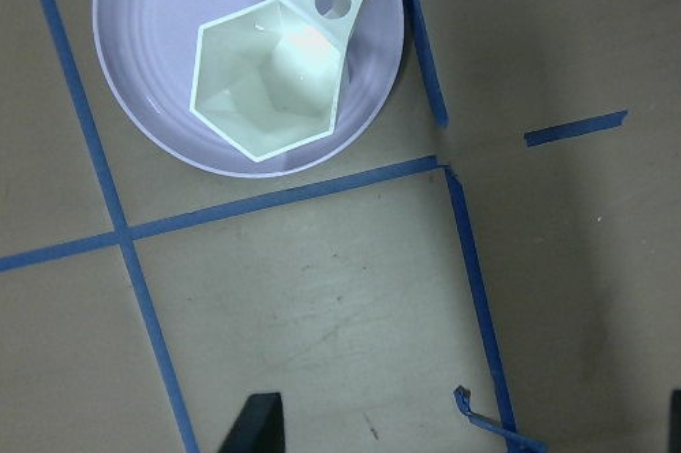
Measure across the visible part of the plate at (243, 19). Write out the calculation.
Real size ≈ 20.0 cm
Edges: (93, 19), (403, 19)
Apparent size = 403 − 93 = 310 px
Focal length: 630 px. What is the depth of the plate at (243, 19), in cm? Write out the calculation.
Depth = focal length × real size / apparent size = 630 × 20.0 / 310 = 40.6 cm
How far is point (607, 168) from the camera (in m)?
0.453
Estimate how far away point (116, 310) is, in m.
0.464
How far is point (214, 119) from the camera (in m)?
0.343
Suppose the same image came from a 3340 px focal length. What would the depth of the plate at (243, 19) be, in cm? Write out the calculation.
Depth = focal length × real size / apparent size = 3340 × 20.0 / 310 = 215.5 cm
